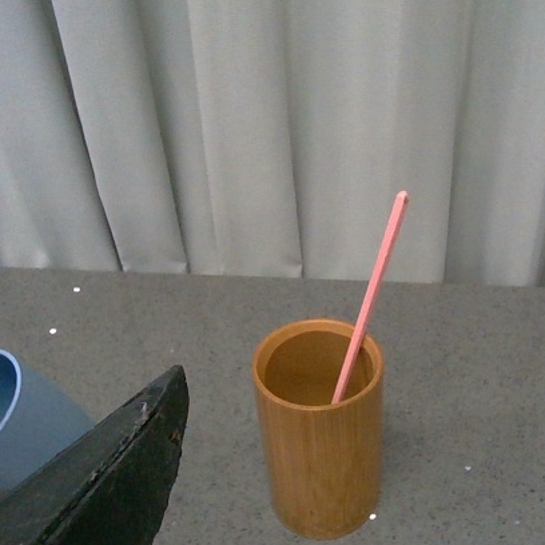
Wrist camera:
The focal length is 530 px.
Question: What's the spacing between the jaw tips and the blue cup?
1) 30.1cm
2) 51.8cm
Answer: 1) 30.1cm

